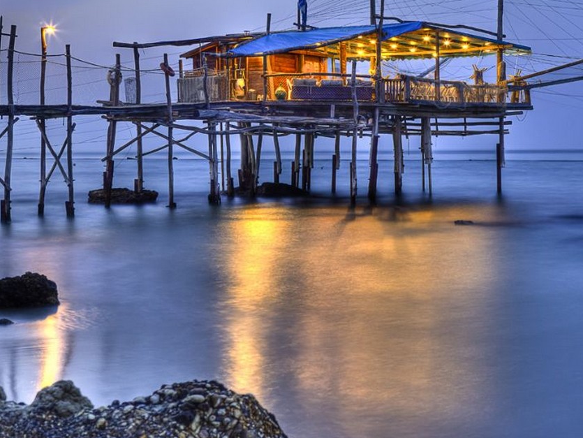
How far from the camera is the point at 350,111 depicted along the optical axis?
2883cm

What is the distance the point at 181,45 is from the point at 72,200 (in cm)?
588

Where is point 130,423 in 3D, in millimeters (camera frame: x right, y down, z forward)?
(-984, 1249, 5944)

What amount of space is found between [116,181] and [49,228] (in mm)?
40593

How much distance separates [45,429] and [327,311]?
8.05 meters

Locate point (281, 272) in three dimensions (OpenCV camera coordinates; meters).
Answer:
(-0.19, 0.99, 17.93)

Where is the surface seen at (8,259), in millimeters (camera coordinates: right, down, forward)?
(-5640, 806, 19396)

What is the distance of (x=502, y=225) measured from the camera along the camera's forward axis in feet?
87.1

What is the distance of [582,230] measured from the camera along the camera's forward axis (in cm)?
2622

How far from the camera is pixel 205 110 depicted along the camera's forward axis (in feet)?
85.3

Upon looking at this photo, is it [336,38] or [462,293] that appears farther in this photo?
[336,38]

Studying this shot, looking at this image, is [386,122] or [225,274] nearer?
[225,274]

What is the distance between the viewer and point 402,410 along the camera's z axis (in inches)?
350

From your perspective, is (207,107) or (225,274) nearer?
(225,274)

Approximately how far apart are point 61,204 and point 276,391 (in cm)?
2697

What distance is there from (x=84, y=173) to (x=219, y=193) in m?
40.8

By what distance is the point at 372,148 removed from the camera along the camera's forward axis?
28.6m

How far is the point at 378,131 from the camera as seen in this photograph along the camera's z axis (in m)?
30.5

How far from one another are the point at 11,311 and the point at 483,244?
38.6 feet

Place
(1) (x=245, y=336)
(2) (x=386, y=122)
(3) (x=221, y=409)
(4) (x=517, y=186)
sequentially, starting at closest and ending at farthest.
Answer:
(3) (x=221, y=409)
(1) (x=245, y=336)
(2) (x=386, y=122)
(4) (x=517, y=186)

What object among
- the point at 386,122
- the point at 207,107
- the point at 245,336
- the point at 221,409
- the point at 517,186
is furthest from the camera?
the point at 517,186

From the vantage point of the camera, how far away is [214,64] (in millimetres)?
30863

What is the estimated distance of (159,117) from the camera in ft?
94.5
